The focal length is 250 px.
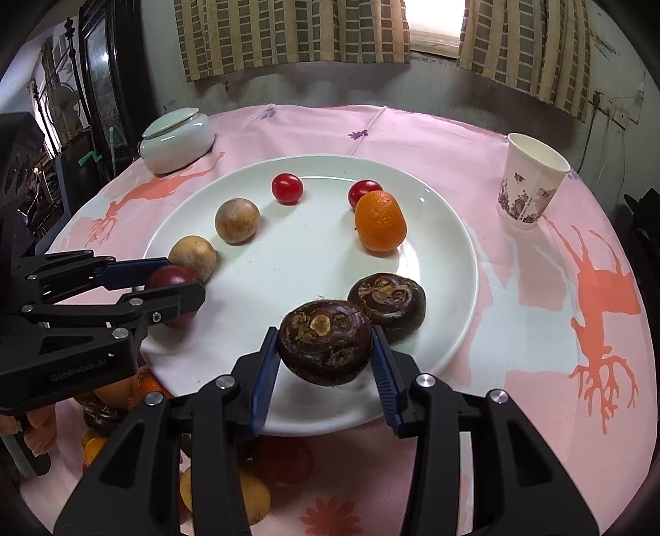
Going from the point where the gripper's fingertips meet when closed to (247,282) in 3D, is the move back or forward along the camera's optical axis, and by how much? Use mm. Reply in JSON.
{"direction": "forward", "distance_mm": 57}

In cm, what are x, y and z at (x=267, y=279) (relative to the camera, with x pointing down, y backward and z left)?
(0.8, -18.7, 4.4)

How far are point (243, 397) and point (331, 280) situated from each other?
118 mm

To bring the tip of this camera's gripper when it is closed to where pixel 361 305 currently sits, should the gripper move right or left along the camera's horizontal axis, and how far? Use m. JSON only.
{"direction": "right", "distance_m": 0.018}

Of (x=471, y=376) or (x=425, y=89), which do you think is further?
(x=425, y=89)

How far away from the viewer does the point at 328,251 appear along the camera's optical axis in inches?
7.87

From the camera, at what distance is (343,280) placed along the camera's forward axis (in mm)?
182

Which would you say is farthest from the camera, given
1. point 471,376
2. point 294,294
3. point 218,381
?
point 294,294

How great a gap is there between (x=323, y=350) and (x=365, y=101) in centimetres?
93.7

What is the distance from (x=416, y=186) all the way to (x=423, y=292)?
0.116 meters

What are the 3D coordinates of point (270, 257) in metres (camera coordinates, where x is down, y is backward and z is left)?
(-0.010, -0.200, 0.045)

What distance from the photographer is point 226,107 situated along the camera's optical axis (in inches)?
36.42

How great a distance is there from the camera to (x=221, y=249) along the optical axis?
0.684ft

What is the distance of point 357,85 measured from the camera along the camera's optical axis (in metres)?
0.729

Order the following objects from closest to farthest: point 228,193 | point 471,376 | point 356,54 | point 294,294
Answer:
point 471,376
point 294,294
point 228,193
point 356,54

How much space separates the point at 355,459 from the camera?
11.0 cm

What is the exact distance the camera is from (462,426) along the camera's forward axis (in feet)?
0.208

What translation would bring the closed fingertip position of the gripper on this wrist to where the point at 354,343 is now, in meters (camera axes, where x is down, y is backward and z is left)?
(-0.005, 0.026, -0.011)

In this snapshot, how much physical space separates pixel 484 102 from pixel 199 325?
0.972m

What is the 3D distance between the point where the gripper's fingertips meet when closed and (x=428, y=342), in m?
0.057

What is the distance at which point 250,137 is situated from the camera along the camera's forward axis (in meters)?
0.364

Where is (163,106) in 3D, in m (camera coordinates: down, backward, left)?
(-0.912, -0.979, 0.914)

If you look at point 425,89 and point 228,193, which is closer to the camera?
point 228,193

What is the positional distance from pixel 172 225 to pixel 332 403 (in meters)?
0.200

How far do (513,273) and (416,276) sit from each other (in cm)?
9.4

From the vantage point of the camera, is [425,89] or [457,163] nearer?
[457,163]

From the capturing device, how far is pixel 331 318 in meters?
0.111
